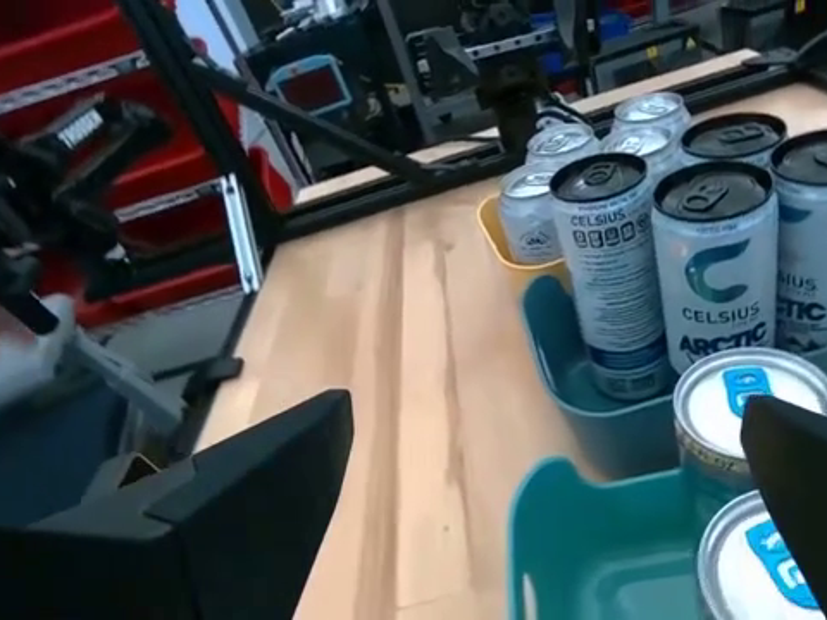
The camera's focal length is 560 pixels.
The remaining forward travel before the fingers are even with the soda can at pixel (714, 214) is 15.4cm.
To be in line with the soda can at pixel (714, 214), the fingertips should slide 8.7cm right.
